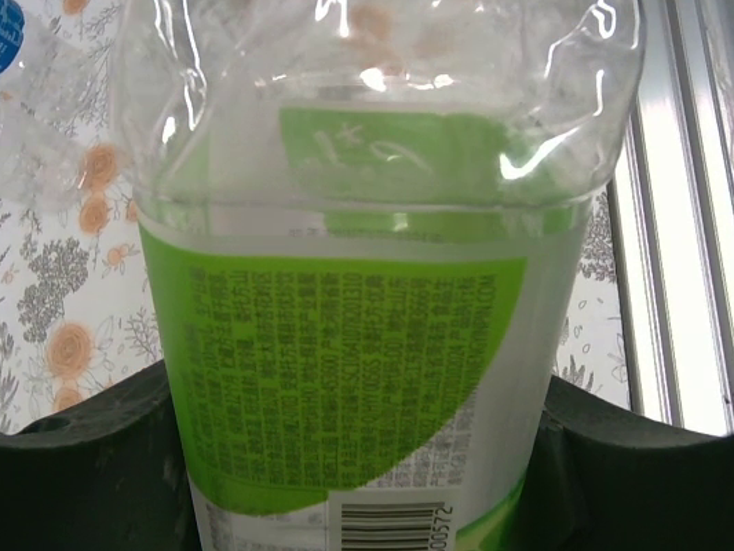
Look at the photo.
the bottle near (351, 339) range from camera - 0.06 metres
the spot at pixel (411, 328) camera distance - 0.06 metres
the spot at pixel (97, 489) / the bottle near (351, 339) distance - 0.03 metres
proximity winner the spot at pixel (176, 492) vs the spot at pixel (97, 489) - the spot at pixel (97, 489)
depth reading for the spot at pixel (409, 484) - 0.07 metres
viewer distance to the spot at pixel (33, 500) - 0.05 metres
